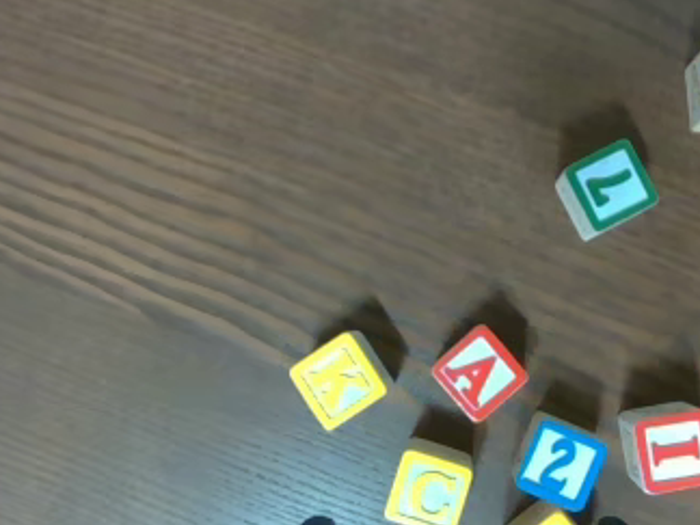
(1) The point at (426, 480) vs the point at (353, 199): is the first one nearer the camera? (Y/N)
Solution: Y.
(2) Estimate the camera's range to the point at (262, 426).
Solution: ~32.1 centimeters.
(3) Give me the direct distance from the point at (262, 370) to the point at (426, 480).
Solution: ~9.2 centimeters.
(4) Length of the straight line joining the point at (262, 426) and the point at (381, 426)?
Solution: ~5.4 centimeters.
